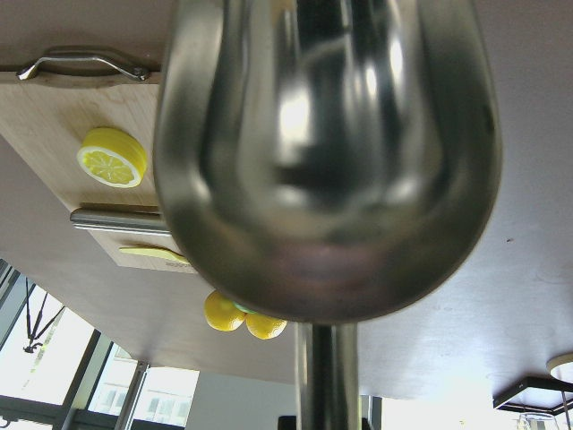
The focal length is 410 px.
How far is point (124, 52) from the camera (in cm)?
32.2
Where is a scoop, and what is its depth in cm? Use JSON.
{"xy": [327, 151], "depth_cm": 10.3}
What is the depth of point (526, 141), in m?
0.331
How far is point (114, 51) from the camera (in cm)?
32.2
